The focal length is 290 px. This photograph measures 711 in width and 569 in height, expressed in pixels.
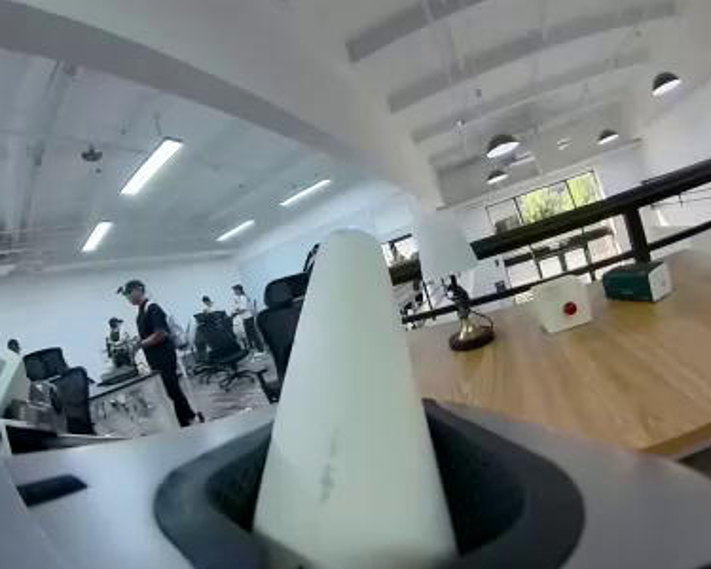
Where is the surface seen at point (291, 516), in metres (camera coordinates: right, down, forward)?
(-0.016, 0.057, 0.060)

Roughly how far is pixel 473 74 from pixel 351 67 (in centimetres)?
194.8

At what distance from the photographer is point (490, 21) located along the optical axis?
8.495ft

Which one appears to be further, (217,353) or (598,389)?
(217,353)

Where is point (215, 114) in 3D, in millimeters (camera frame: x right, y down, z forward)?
(-1885, -2228, 3229)

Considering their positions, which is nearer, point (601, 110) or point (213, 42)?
point (213, 42)

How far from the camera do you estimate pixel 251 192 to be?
546.2cm

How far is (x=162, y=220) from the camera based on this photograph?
5.350 meters

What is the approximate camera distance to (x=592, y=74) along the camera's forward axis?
3.262 metres

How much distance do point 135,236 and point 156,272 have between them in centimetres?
88.7

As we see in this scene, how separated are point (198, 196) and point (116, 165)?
1.678 metres

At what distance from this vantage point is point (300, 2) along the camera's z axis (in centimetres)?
206.3

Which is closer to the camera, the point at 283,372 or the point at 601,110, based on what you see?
the point at 283,372

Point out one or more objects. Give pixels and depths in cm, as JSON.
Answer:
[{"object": "box", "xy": [562, 310], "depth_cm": 59.5}]

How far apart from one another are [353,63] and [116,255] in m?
5.722

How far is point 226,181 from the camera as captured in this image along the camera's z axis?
4.806 meters

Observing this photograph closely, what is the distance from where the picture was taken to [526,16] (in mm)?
2463

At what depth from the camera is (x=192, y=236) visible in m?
6.097
